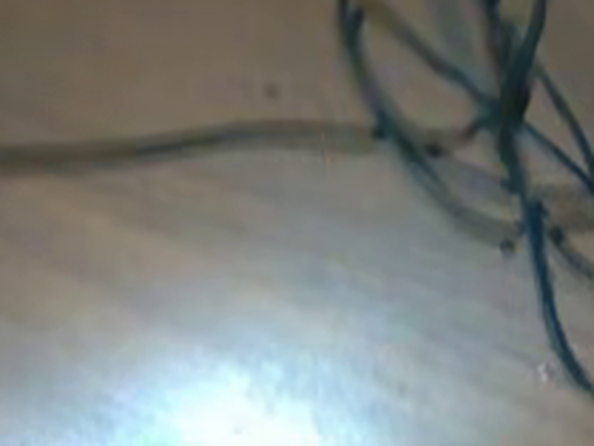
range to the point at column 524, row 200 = 35.6 cm
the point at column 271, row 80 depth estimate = 44.0 cm
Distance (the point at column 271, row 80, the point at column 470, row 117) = 10.8 cm
